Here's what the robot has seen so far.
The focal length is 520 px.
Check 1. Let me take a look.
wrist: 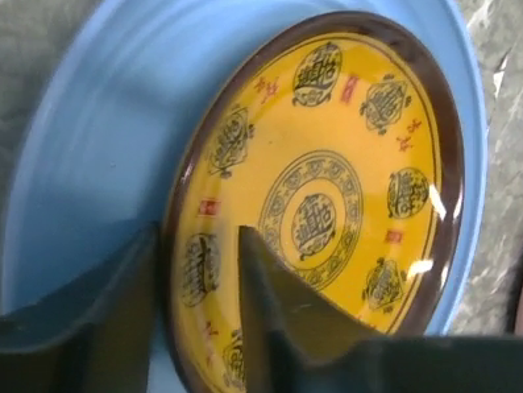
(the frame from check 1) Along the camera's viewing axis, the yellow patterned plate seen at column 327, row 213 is 19.6 cm out.
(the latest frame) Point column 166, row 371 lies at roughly 16.2 cm from the camera.
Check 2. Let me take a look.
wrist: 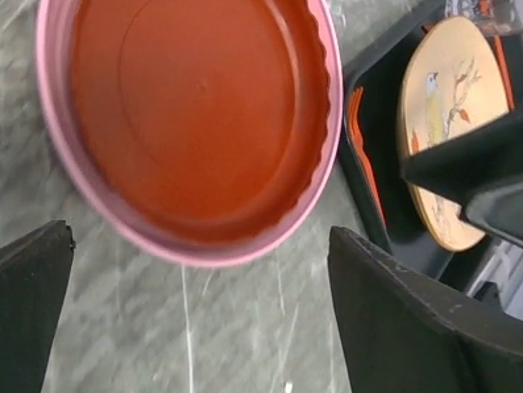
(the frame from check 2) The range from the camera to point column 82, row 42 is 22.8 cm.
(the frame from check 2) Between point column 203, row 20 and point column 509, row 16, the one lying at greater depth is point column 509, row 16.
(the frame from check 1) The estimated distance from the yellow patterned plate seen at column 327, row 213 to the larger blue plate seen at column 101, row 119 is 9.5 cm.
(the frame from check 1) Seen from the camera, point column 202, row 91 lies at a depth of 15.1 cm.
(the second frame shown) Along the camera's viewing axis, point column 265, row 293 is 33.0 cm out.
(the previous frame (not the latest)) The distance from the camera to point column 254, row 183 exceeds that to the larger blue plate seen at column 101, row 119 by 3.7 cm.
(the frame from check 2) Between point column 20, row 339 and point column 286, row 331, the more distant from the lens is point column 286, row 331.
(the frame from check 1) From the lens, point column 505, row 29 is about 27.8 cm away.
